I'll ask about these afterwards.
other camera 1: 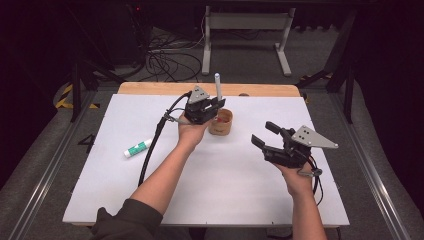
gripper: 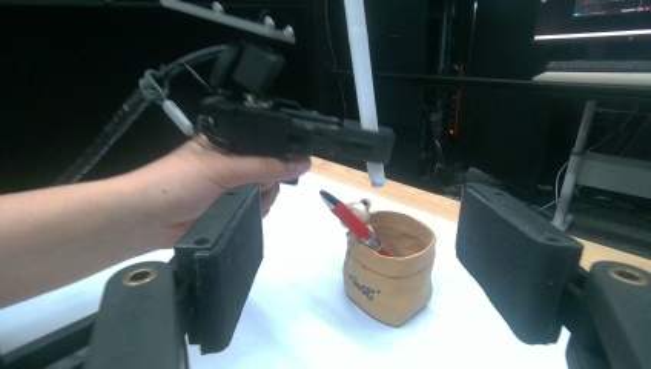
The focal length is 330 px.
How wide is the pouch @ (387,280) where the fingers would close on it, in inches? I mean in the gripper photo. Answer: Approximately 3.0 inches
